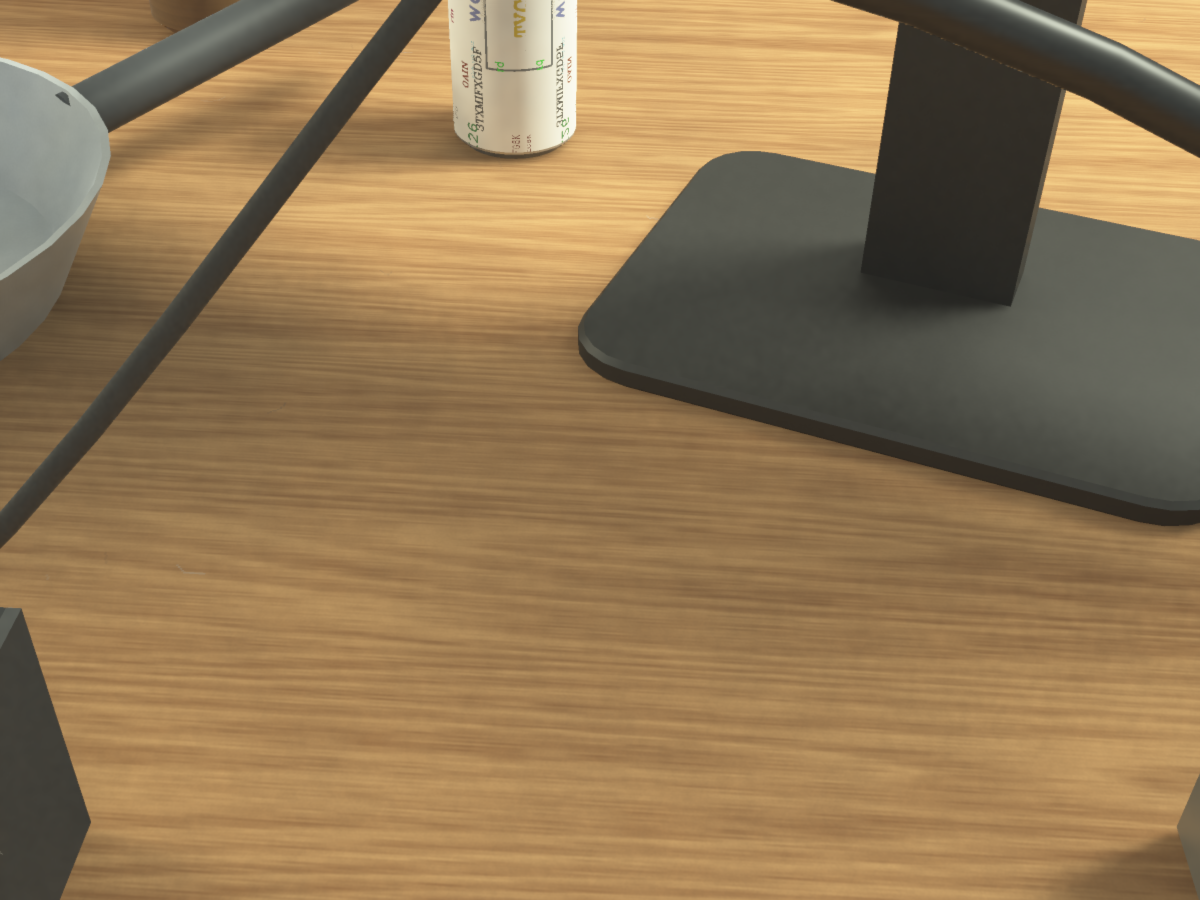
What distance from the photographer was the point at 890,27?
73.5cm

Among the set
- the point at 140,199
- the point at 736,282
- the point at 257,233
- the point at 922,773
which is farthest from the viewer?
the point at 140,199

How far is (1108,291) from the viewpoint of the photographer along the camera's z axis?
1.716 feet

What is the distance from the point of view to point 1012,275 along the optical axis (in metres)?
0.507

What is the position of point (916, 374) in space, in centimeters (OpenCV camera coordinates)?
(10.5, -2.5, 48.0)

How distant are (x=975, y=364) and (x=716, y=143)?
19.4cm

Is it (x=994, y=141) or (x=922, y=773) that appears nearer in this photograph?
(x=922, y=773)

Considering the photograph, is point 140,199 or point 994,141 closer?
point 994,141

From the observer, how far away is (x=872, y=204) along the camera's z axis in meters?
0.512

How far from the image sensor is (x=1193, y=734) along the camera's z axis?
1.228 feet

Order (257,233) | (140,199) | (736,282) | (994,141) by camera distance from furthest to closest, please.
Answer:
(140,199) > (736,282) > (994,141) > (257,233)

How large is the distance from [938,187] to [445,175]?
0.692ft

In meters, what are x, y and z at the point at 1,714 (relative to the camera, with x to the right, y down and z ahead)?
(-0.121, 0.054, 0.293)

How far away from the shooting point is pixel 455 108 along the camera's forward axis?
0.615 metres

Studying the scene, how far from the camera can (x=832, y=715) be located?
0.377 m

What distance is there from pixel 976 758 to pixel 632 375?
0.579 feet

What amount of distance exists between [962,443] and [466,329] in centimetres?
17.7

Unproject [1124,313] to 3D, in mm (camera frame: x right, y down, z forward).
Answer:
(186, -48, 512)

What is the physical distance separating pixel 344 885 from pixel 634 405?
200 millimetres

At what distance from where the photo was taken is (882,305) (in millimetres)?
513

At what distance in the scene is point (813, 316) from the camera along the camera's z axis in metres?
0.507

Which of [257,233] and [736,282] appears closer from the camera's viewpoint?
[257,233]

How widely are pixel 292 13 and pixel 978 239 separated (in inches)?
11.65
